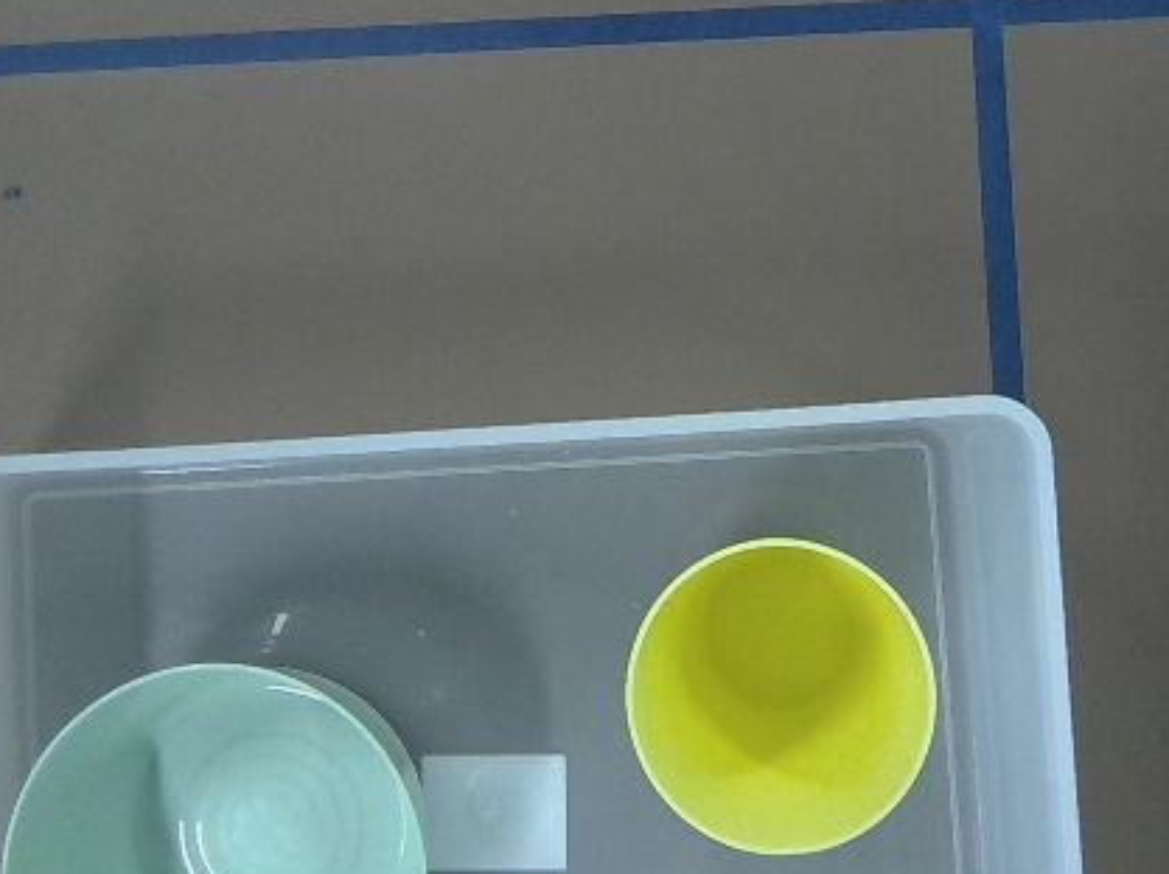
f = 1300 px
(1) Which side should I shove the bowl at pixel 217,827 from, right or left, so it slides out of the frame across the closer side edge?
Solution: right
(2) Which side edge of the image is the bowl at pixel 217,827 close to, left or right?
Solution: left
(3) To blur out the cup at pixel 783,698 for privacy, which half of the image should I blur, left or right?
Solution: right
